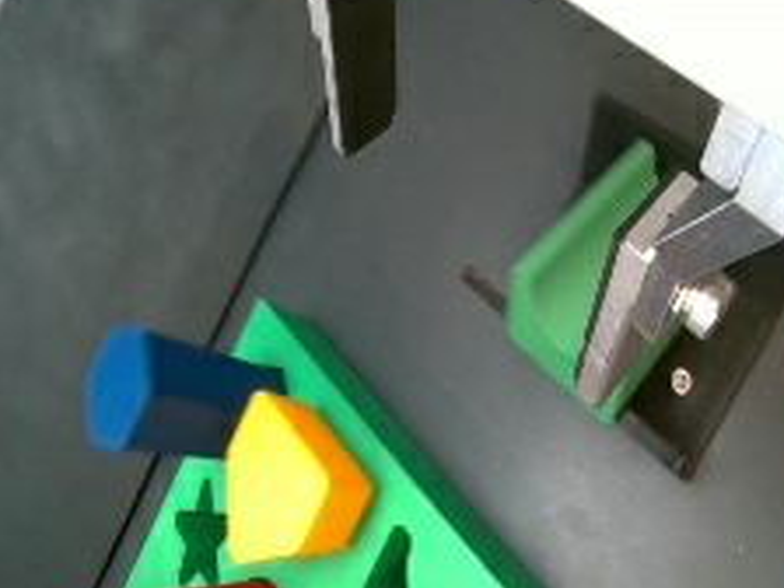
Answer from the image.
Not the length, the width: how wide is the yellow block at [292, 488]?
Answer:
2.9in.
How far is the yellow block at [292, 488] from me, looking through this camera?
Answer:
10.6in.
